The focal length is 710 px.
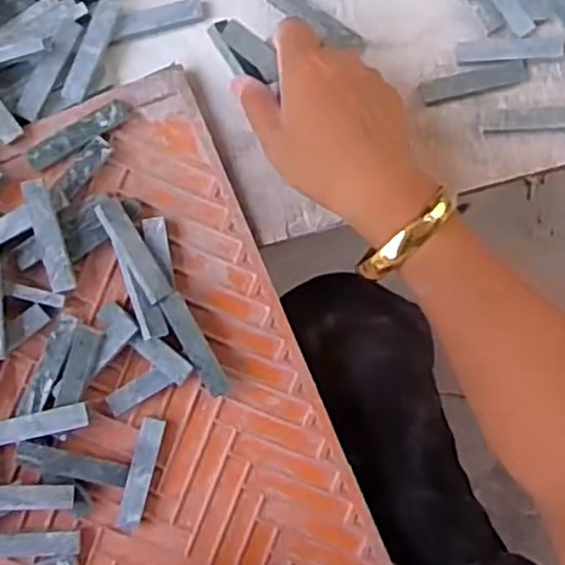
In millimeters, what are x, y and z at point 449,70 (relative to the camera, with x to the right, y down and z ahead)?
(101, -128, 425)

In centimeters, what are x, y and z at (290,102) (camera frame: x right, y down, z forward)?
(0.4, -9.1, 35.8)

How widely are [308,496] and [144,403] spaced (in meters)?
0.109

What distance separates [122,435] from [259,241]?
0.448 feet

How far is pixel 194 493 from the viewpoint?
416mm

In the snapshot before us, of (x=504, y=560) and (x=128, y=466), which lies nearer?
(x=128, y=466)

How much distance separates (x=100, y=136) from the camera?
410 millimetres

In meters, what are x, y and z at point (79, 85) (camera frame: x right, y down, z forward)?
(-0.119, -0.116, 0.416)

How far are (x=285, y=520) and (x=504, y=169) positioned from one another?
24.2 centimetres

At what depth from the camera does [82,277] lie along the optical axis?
415 millimetres

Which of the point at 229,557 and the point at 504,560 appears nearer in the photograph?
the point at 229,557

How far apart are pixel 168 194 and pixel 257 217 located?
0.054m

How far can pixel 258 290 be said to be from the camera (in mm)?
419

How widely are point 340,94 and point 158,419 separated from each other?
209mm

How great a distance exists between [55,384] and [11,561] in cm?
10.1

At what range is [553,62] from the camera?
423mm

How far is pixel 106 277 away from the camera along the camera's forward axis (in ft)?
1.372

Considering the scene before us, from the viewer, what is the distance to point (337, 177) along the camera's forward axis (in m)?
0.346

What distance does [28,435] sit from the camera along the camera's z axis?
0.392m

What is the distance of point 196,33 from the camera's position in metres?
0.427
